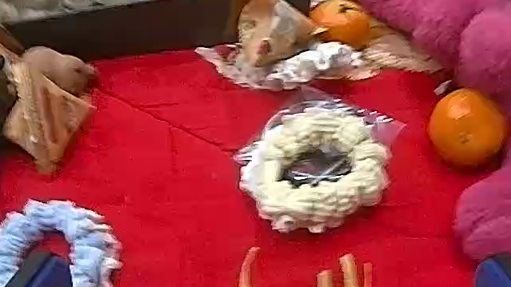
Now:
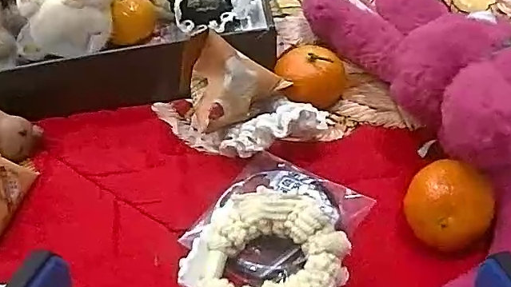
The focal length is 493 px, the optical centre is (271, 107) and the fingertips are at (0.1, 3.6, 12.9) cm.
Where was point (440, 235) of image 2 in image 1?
[461, 151]
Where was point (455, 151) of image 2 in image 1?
[472, 80]
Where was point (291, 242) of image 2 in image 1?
[337, 154]
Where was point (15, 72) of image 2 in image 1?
[65, 18]
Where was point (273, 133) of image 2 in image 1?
[316, 66]
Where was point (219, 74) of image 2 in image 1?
[268, 16]
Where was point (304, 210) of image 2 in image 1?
[349, 125]
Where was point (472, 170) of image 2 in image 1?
[486, 97]
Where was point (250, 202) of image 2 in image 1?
[301, 120]
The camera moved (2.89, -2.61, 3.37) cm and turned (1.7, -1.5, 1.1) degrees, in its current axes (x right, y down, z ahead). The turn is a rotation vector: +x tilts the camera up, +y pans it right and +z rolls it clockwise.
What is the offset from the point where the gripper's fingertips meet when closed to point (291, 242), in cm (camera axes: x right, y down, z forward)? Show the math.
Match in image 1: (337, 154)
Lens distortion: small
Without the rotation = (337, 154) rotated by (-1.7, 1.5, -1.1) degrees = (351, 168)
Shift in y = 168 − 242 = -74 px
Pixels from centre = 168 − 107 = 61 px
Depth = (focal length × move down − pixels from centre × move ahead) / shift = (493 × (-2.61) − 61 × 3.37) / (-74) = (-1286.73 − 205.57) / (-74) = -1492.3 / (-74) = 20.2 cm
Right of the camera ≈ 0.9 cm
Down from the camera ≈ 5.7 cm
From the fingertips = (right, down, depth) − fingertips = (0.9, 5.7, 20.2) − (0.1, 3.6, 12.9) = (0.8, 2.1, 7.3) cm
Would the fingertips close on that exact spot? no
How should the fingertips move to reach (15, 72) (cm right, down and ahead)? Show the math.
Match in image 1: (65, 18)
Lens distortion: too large to triangulate
Depth by eye ≈ 25.7 cm
Right of the camera ≈ -14.8 cm
Down from the camera ≈ -2.0 cm
From the fingertips = (right, down, depth) − fingertips = (-14.8, -2.0, 25.7) − (0.1, 3.6, 12.9) = (-14.9, -5.6, 12.8) cm
Would the fingertips close on that exact spot? no
